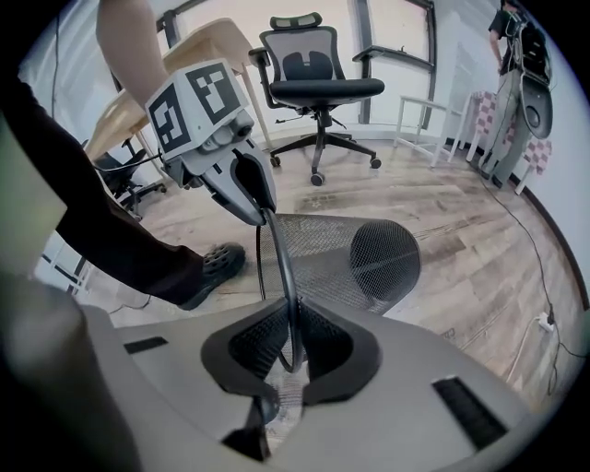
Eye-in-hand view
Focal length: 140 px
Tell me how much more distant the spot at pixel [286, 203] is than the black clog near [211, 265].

Just about 24.5 cm.

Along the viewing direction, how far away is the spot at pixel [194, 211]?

Approximately 69.2 cm.

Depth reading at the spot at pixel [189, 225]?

62.1 cm or so.

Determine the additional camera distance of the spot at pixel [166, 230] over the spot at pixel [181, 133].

55.4 cm behind.

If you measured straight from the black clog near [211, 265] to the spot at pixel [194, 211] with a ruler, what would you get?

Roughly 51.1 cm.

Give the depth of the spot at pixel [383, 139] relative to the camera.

Estimated at 105.3 cm.

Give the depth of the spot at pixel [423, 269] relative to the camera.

Roughly 33.2 cm.

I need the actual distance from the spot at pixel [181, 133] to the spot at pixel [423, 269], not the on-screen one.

Best guess: 57.9 cm.

